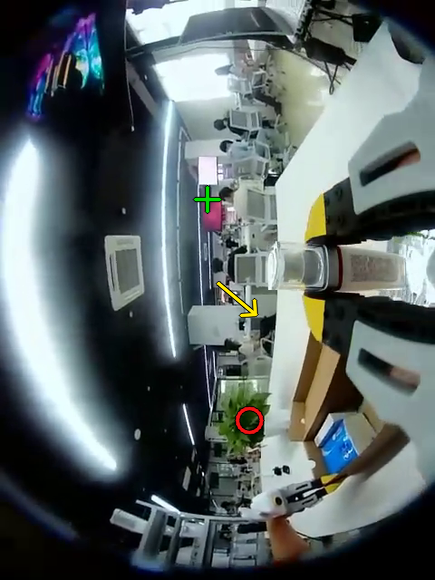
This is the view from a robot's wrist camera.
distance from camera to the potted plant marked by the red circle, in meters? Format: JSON {"result_m": 0.64}
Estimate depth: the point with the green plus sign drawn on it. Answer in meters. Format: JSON {"result_m": 3.34}
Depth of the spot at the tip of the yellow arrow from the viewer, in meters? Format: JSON {"result_m": 3.40}
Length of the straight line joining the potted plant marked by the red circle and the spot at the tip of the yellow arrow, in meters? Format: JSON {"result_m": 2.80}
